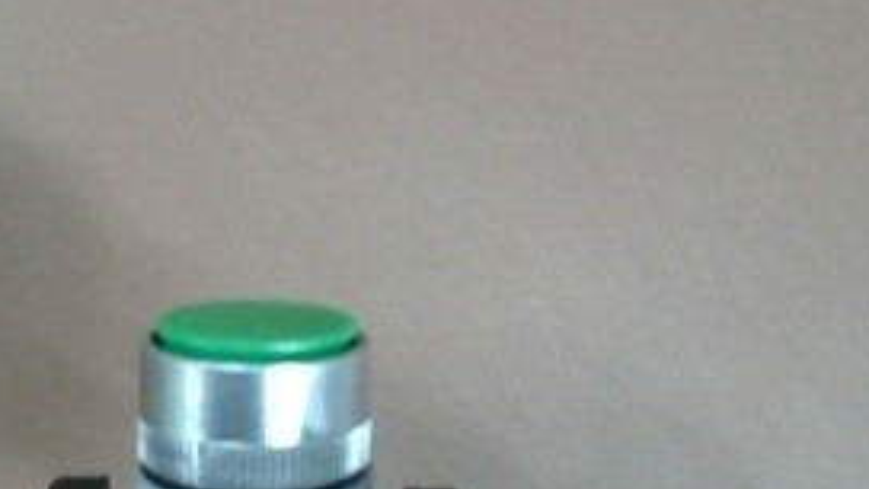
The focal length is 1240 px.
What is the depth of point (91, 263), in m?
0.236
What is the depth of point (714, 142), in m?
0.261
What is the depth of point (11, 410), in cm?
23.3
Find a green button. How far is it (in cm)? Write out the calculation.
Position in the image: (209, 330)
Edge pixels: (154, 332), (359, 332)
Size in pixels = 359 - 154 = 205 px
Real size ≈ 2.3 cm
Depth = focal length × real size / size in pixels = 1240 × 2.3 / 205 = 13.9 cm
